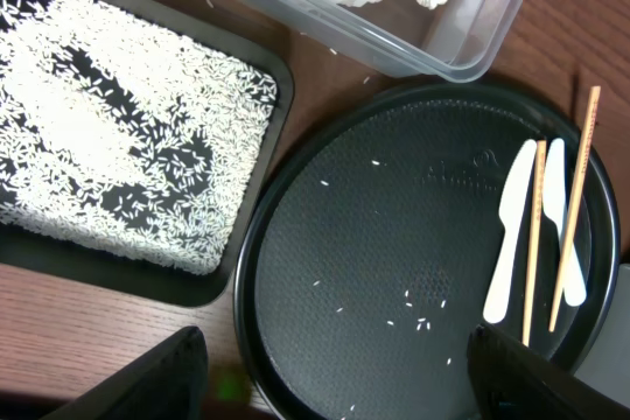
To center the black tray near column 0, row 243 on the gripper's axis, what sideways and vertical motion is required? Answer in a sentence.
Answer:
It's 230 mm to the left and 60 mm down in the gripper's frame.
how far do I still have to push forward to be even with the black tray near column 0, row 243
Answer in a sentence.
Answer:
The axial distance from the jaws to the black tray near column 0, row 243 is 148 mm.
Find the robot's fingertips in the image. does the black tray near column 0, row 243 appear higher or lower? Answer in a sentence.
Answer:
In the image, the black tray near column 0, row 243 appears higher than the robot's fingertips.
